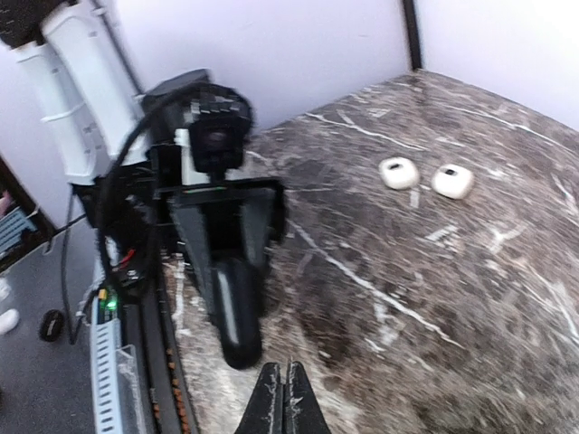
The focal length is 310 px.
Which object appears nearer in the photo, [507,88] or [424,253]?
[424,253]

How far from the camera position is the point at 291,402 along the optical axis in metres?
0.069

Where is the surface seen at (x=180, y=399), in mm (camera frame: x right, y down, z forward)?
(-101, 182, 263)

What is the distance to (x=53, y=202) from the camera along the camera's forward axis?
1.854 ft

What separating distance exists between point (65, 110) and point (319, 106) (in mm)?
558

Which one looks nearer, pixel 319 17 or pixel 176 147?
pixel 176 147

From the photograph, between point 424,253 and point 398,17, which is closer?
point 424,253

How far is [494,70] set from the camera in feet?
1.664

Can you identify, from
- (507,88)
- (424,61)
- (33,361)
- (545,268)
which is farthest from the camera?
(424,61)

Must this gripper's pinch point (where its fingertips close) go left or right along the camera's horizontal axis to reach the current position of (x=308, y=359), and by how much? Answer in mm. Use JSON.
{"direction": "right", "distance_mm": 25}

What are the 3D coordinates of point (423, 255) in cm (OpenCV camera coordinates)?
(15.3, 4.0, 30.6)

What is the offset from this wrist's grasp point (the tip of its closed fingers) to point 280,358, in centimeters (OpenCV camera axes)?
(0.0, 8.0, 17.7)

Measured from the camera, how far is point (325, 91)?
685 millimetres

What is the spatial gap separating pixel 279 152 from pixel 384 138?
0.185m

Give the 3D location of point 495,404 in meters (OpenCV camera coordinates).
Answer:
(0.173, 0.151, 0.177)

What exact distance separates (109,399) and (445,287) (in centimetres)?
37.8

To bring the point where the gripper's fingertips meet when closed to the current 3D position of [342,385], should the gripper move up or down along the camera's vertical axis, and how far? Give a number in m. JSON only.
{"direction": "down", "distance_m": 0.092}

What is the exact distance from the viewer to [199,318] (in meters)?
0.328

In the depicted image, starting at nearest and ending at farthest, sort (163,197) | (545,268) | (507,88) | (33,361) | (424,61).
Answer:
(163,197) < (545,268) < (33,361) < (507,88) < (424,61)

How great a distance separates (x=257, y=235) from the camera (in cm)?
20.0

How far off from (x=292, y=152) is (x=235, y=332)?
0.417 meters

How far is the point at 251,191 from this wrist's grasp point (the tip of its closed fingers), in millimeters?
149

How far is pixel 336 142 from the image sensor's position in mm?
515

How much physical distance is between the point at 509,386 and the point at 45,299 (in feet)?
2.146

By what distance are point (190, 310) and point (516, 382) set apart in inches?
13.48

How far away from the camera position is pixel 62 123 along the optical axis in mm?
288

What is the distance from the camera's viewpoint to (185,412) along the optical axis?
25.1cm
